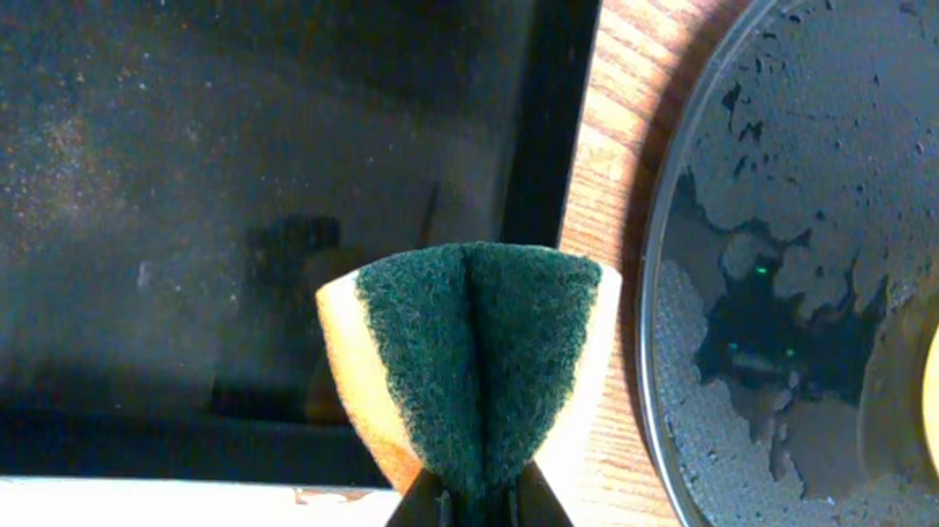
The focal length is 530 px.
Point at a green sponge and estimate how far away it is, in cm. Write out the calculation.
Pixel: (461, 323)
Edge pixels: (361, 435), (600, 381)
Size in the image = √((600 - 361)² + (435 - 381)²) = 245 px
Physical size ≈ 4.2 cm
Distance from the camera = focal length × physical size / size in the image = 530 × 4.2 / 245 = 9.1 cm
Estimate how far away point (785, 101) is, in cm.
24.9
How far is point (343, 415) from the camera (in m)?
0.191
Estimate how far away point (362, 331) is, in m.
0.088
